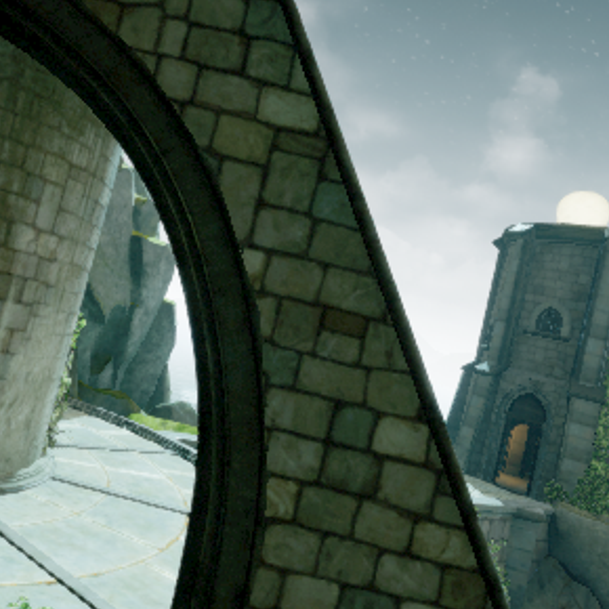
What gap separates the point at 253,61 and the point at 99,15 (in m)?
1.16

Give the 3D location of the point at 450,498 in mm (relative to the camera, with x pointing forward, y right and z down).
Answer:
(5110, 933, 1319)

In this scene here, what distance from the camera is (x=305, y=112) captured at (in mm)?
4861

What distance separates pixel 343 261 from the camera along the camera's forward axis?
493 cm

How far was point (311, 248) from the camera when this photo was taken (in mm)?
4881

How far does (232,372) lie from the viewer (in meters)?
4.82

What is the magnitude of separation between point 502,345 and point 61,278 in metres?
20.9

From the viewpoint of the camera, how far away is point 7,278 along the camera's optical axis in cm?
920

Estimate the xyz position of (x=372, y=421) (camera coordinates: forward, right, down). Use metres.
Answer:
(4.98, 0.42, 0.79)

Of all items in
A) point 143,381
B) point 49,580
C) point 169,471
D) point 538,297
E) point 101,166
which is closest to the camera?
point 49,580

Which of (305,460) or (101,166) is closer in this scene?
(305,460)

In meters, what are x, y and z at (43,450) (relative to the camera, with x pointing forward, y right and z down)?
(11.72, -4.78, 2.66)

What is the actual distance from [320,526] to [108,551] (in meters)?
5.16

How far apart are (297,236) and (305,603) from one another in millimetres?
2527

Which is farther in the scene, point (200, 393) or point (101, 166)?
point (101, 166)

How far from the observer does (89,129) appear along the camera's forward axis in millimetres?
10030

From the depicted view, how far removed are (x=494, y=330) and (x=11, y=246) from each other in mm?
22321

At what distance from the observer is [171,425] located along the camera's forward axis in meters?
20.5

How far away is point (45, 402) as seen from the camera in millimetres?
10694

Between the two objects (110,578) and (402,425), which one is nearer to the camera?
(402,425)

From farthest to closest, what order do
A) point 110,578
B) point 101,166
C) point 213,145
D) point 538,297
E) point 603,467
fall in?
point 538,297 > point 603,467 > point 101,166 > point 110,578 > point 213,145

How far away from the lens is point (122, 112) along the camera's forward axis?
4.69 meters

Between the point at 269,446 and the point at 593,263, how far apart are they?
2445 cm
